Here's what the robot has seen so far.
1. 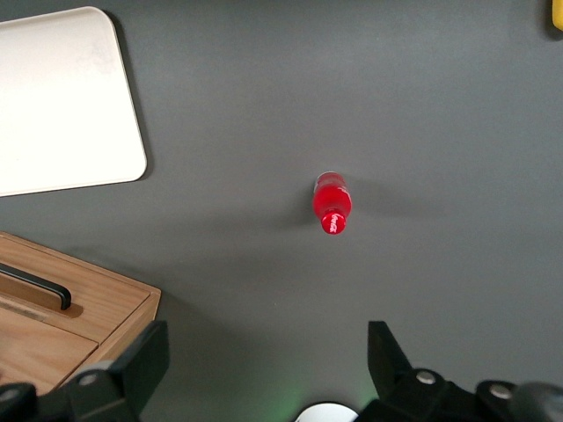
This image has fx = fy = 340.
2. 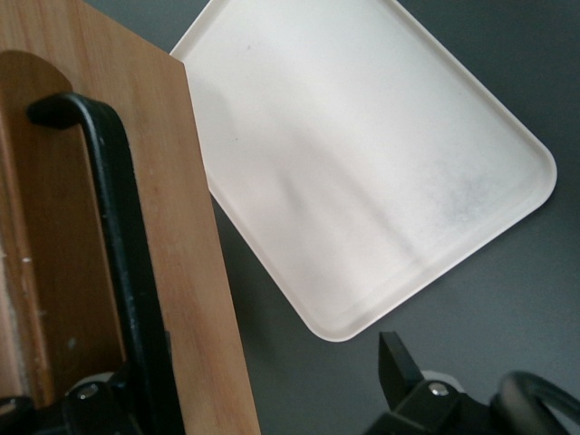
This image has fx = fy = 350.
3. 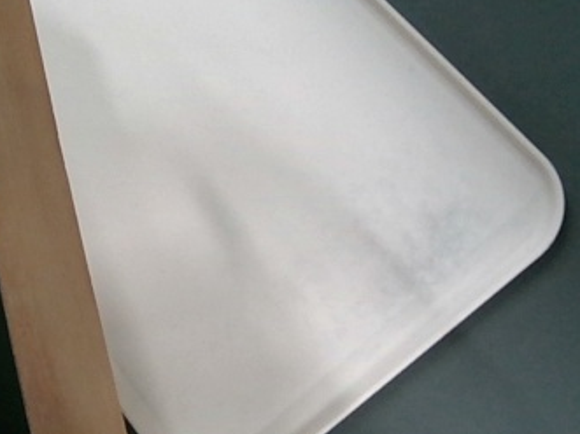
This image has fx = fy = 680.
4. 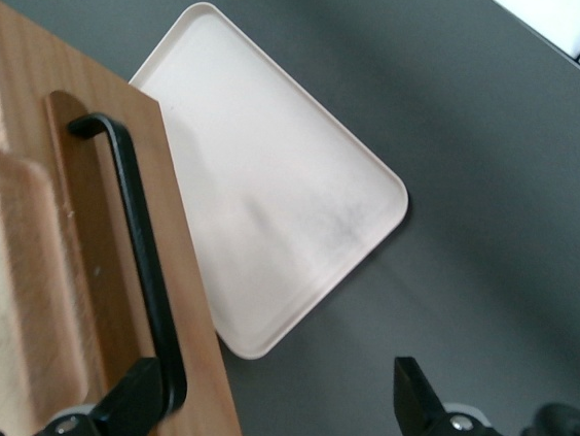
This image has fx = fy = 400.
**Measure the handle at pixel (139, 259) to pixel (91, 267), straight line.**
1.9 centimetres

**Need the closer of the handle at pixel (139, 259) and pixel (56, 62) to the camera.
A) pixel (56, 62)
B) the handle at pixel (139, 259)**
B) the handle at pixel (139, 259)

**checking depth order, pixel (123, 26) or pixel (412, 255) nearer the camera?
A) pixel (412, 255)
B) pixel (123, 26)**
A) pixel (412, 255)

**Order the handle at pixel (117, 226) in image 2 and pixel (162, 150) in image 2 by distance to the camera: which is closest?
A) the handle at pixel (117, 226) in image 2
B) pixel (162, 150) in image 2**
A) the handle at pixel (117, 226) in image 2

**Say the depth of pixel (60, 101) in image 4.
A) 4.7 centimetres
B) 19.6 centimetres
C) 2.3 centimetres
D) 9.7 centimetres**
B) 19.6 centimetres

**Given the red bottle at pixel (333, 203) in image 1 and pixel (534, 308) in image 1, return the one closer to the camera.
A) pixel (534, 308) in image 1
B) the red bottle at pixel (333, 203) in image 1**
B) the red bottle at pixel (333, 203) in image 1

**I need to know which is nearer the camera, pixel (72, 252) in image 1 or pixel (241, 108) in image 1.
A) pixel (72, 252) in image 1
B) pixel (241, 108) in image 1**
B) pixel (241, 108) in image 1

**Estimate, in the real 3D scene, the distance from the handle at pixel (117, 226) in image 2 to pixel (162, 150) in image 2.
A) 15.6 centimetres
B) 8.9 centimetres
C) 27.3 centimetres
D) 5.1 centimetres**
B) 8.9 centimetres

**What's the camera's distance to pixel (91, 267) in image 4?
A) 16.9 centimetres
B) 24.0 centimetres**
A) 16.9 centimetres

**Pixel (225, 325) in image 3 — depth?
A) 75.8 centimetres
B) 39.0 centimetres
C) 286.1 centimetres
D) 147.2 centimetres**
B) 39.0 centimetres

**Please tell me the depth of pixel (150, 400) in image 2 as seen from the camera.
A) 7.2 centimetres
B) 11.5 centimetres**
B) 11.5 centimetres

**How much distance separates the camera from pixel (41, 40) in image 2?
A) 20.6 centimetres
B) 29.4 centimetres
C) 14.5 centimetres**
C) 14.5 centimetres

